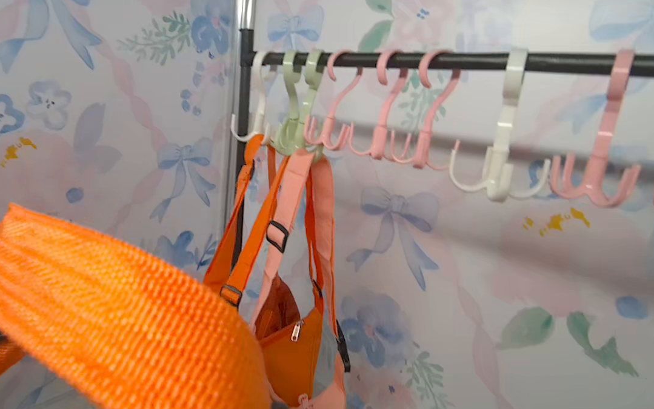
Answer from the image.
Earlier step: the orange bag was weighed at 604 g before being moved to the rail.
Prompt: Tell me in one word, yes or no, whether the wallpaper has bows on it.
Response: Yes

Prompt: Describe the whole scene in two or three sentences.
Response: A dark horizontal rail holds a row of white, green and pink plastic hooks, with orange and pink bags hanging by their straps toward the left. A bright orange textured object fills the lower left foreground. Behind everything is pale wallpaper with flowers, leaves and ribbons.

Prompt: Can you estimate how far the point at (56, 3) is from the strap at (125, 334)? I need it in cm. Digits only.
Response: 70

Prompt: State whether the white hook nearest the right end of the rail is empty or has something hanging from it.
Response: Empty, nothing hanging

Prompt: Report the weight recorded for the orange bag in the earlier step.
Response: The orange bag was recorded at 604 g.

